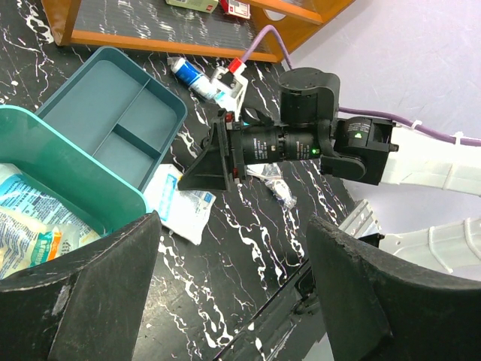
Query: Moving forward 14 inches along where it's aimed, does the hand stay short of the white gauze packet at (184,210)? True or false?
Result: False
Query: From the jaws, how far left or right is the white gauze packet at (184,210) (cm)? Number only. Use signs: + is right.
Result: -7.3
